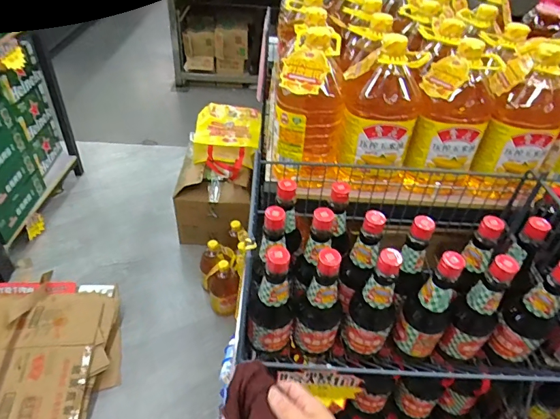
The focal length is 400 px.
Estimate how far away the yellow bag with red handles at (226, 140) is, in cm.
185.3
